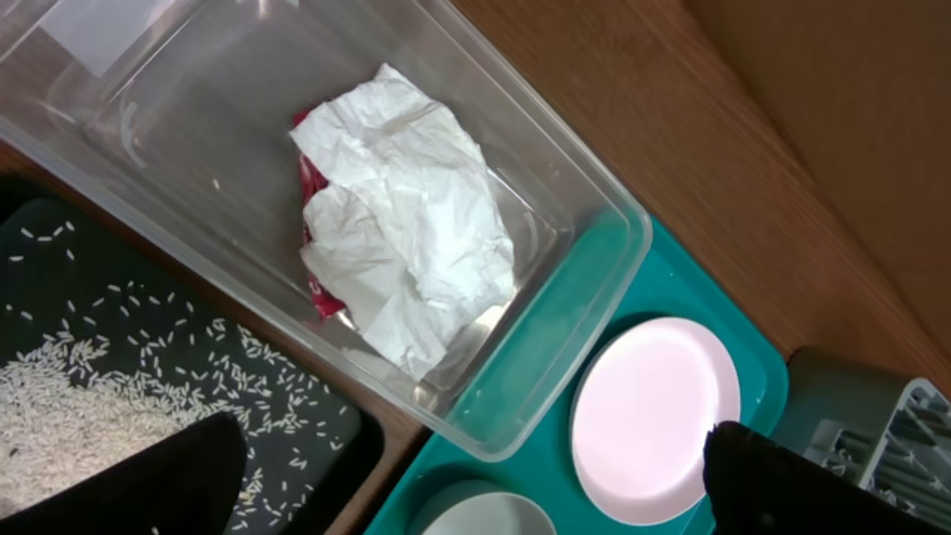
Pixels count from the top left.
need distance the white napkin at pixel (407, 253) to the pale pink plate at pixel (659, 391)
Answer in a sentence.
The white napkin at pixel (407, 253) and the pale pink plate at pixel (659, 391) sit about 11.1 inches from each other.
what is distance of the pale pink plate to the camera
Answer in a sentence.
In camera coordinates, the pale pink plate has a depth of 17.5 inches.
Give me the width of the white napkin, please. Answer in a sentence.
The breadth of the white napkin is about 5.3 inches.
